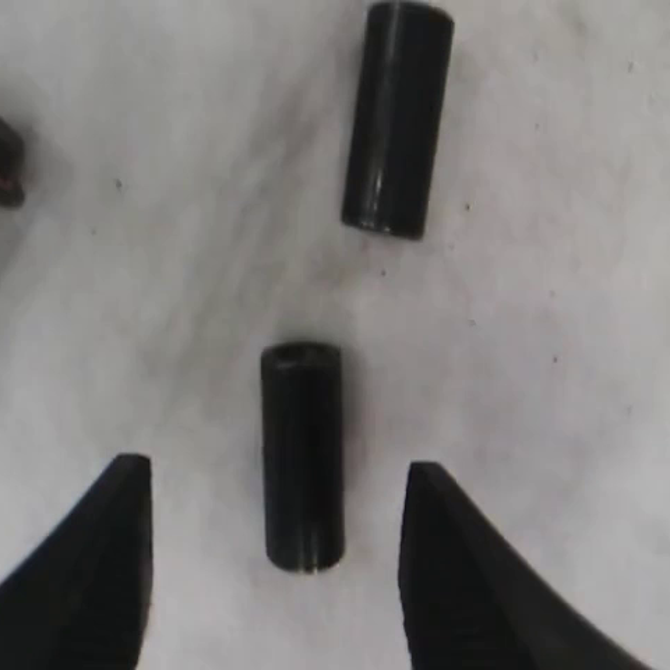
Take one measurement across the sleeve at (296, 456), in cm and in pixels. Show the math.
Real span ~ 1.6 cm
Edge pixels: (263, 457), (343, 456)
Span in the image = sqrt((343 - 263)**2 + (457 - 456)**2) = 80 px
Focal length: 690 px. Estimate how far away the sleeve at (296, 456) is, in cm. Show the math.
Depth = focal length * real span / span in the image = 690 * 1.6 / 80 = 13.8 cm
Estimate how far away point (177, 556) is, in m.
0.15
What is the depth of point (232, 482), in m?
0.15
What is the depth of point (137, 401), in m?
0.15
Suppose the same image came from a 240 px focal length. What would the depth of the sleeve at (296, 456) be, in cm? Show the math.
Depth = focal length * real span / span in the image = 240 * 1.6 / 80 = 4.8 cm
